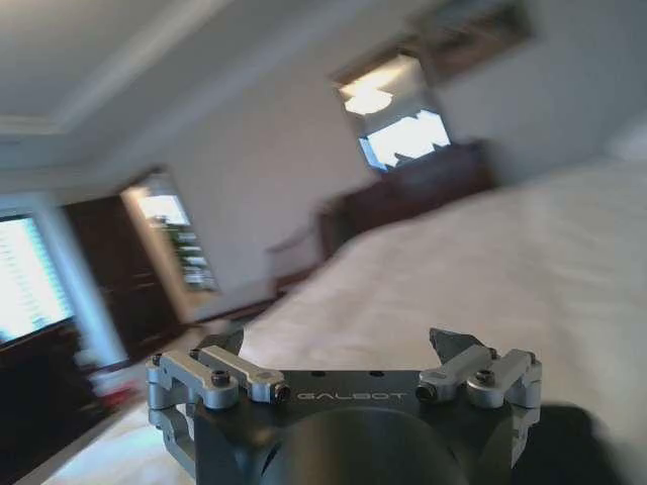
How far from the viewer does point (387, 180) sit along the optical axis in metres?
3.154

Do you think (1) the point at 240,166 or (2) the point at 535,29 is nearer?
(2) the point at 535,29

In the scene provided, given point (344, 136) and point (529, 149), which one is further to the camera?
point (344, 136)

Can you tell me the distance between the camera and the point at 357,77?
11.367 feet

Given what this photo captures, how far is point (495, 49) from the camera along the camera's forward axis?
304.5 cm

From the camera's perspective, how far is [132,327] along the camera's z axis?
469.2 centimetres

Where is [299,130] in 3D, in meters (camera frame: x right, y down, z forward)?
(-0.184, -1.123, 3.852)

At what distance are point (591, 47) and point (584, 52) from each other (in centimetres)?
4.5

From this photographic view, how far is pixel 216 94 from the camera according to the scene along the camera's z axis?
4082mm

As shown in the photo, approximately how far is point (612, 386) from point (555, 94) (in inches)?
131.89

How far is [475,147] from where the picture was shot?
9.317 feet

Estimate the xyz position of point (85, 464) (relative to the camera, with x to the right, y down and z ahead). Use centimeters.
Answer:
(-31.0, 29.0, 52.3)

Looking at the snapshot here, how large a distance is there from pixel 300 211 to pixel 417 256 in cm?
318.9

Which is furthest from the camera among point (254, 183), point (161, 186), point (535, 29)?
point (161, 186)

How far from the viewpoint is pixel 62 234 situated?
4349 millimetres

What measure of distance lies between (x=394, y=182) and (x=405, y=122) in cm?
64.9

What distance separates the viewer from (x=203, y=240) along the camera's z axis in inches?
182.76

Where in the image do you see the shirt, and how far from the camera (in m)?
(571,440), 0.247 m
